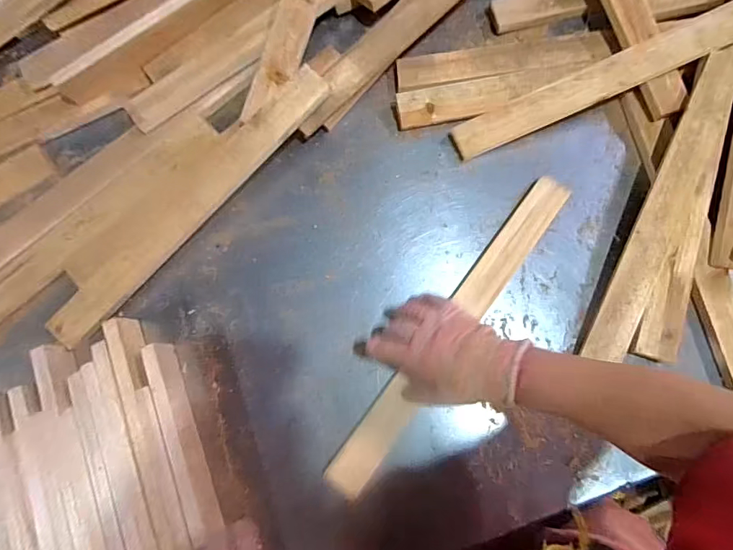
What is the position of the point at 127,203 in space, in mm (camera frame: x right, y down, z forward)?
(-336, -102, 635)

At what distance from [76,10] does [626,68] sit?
0.840m

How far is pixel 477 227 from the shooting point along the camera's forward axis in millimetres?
616

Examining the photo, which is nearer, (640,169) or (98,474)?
(98,474)

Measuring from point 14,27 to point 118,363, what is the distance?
1.846 feet

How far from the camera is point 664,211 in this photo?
0.559 meters

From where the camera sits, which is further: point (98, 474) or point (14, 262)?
point (14, 262)

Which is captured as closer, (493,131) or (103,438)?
(103,438)

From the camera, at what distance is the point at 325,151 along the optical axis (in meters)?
0.657

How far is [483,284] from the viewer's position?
591mm

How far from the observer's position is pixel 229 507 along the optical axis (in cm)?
56.3

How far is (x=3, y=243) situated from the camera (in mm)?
651

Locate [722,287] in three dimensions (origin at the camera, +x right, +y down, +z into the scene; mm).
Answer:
(500, 18, 567)

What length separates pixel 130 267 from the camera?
24.26 inches

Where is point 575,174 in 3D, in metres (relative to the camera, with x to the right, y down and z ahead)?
(0.319, -0.153, 0.630)

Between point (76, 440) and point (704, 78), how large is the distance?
962 mm

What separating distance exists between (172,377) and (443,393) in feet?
1.159

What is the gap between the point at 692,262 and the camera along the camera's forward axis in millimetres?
561

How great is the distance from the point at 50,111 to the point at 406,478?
0.741 m

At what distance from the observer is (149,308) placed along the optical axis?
2.042 feet

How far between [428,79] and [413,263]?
0.287m
